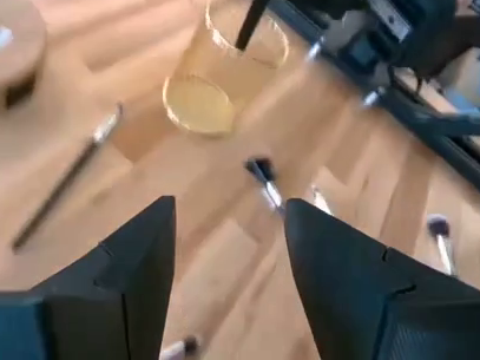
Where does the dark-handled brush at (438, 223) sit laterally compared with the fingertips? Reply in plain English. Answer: I need to move sideways to line up with the dark-handled brush at (438, 223), and the move is 0.267 metres to the right.
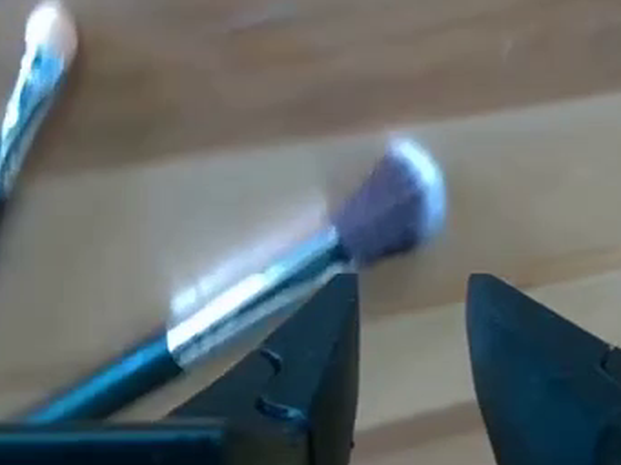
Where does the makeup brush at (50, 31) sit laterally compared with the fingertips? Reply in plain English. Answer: I need to move sideways to line up with the makeup brush at (50, 31), and the move is 0.071 metres to the left.
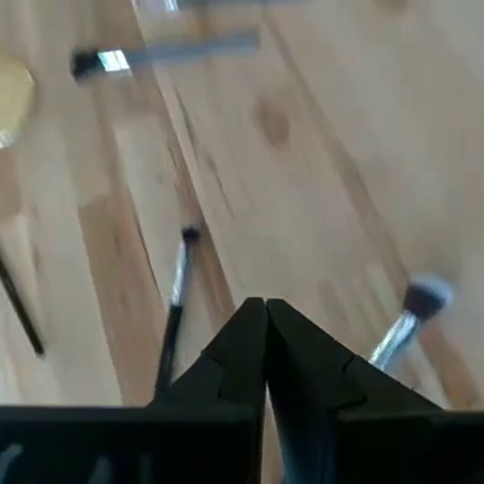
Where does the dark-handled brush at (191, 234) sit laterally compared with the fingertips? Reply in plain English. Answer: I need to move sideways to line up with the dark-handled brush at (191, 234), and the move is 0.037 metres to the left.
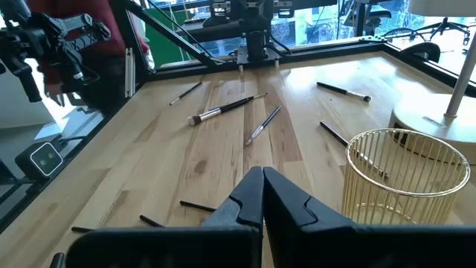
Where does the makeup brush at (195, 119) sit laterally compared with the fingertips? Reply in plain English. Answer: I need to move sideways to line up with the makeup brush at (195, 119), and the move is 0.103 metres to the left.
